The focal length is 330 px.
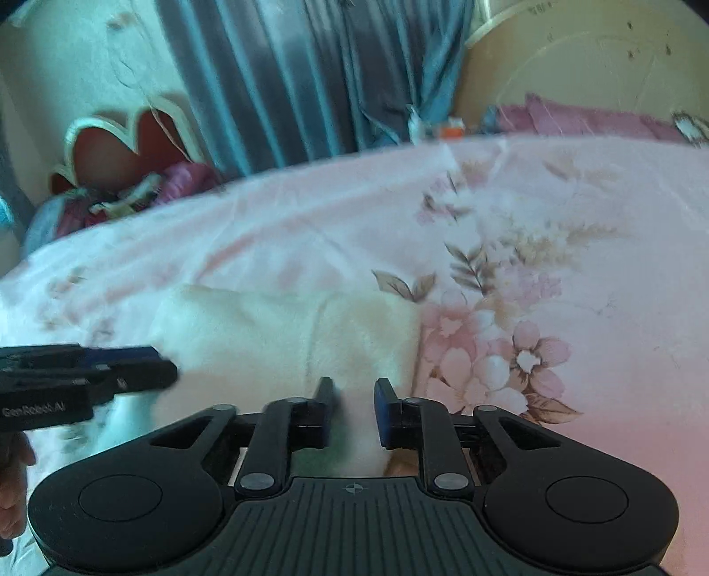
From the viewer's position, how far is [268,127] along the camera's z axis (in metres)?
1.28

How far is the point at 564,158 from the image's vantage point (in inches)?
11.38

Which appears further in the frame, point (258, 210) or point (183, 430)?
point (258, 210)

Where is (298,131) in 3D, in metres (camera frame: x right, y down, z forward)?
(-0.252, -0.783, 1.315)

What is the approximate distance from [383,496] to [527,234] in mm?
237

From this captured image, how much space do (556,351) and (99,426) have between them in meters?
0.33

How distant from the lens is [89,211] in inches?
48.56

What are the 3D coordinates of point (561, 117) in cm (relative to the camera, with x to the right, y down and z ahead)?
(81.8, -75.3, 96.0)

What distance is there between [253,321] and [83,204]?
6.526 ft

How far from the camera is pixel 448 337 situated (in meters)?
0.19

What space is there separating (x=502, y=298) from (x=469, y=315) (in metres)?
0.03

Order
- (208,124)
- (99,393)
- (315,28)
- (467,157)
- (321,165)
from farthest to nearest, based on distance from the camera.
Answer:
(208,124) → (315,28) → (321,165) → (467,157) → (99,393)

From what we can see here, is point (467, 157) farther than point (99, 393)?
Yes

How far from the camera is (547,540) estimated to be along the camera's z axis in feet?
0.12

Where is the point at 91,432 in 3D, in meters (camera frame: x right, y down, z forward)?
(-0.215, 0.102, 0.190)

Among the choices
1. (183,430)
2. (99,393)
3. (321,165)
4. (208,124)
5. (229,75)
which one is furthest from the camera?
(208,124)

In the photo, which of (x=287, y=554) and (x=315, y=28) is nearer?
(x=287, y=554)

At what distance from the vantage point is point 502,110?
1086 mm

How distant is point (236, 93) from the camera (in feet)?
3.76

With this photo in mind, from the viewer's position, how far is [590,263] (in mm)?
196

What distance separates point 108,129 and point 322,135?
1264 mm

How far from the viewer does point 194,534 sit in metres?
0.04

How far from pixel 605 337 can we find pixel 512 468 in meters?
0.16
